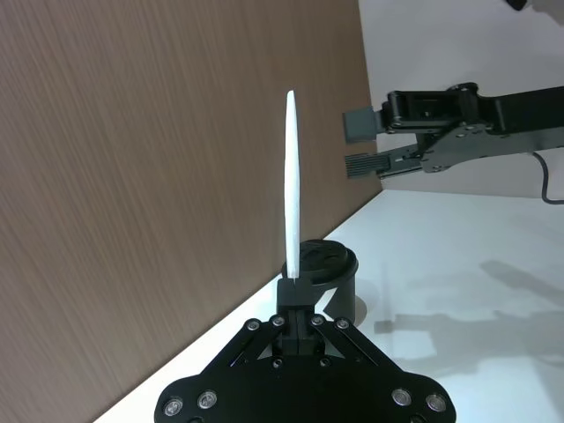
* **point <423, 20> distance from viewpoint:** 25.7 inches
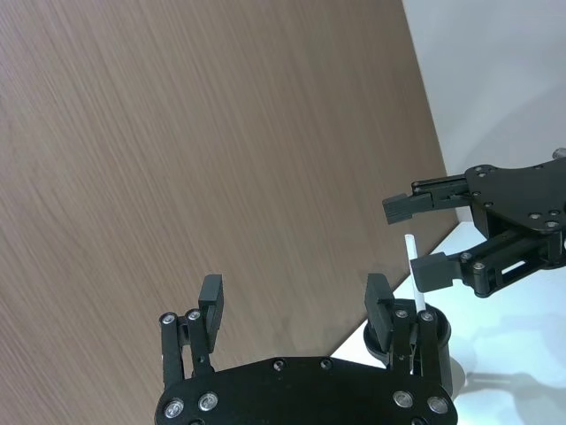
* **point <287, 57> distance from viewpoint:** 19.0 inches
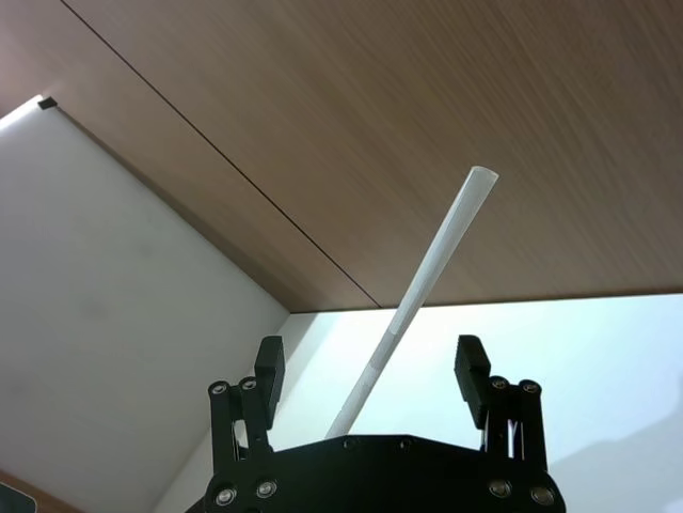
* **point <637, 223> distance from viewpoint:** 13.5 inches
